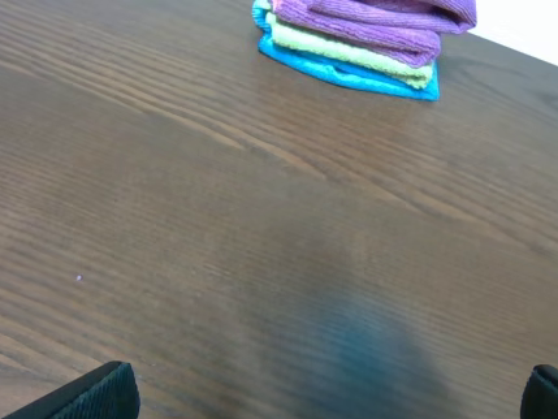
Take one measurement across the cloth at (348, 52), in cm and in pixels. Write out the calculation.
Physical span ≈ 14.8 cm
Edges: (271, 28), (431, 78)
Span in the image = sqrt((431 - 271)^2 + (78 - 28)^2) = 168 px
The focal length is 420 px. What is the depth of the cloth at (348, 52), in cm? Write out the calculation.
Depth = focal length * physical span / span in the image = 420 * 14.8 / 168 = 37.0 cm
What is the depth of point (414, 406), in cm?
21.8
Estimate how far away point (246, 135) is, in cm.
31.2
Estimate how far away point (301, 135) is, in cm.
32.8
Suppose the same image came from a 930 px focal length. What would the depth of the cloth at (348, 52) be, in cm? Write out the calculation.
Depth = focal length * physical span / span in the image = 930 * 14.8 / 168 = 81.9 cm
